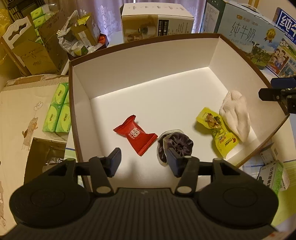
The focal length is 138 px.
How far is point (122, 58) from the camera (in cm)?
24.1
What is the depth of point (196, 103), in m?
0.296
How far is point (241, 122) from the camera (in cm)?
22.6
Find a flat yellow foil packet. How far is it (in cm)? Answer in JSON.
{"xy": [216, 132], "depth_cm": 24.5}
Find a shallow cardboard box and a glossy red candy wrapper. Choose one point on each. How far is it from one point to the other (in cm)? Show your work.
Shallow cardboard box: at (129, 74), depth ≈ 28.2 cm
Glossy red candy wrapper: at (136, 136), depth ≈ 23.7 cm
Offset in the image plane ≈ 12.5 cm
Depth offset = 28.2 − 23.7 = 4.5 cm
Total distance = √(offset in the image plane² + depth offset²) = √(12.5² + 4.5²) = 13.3 cm
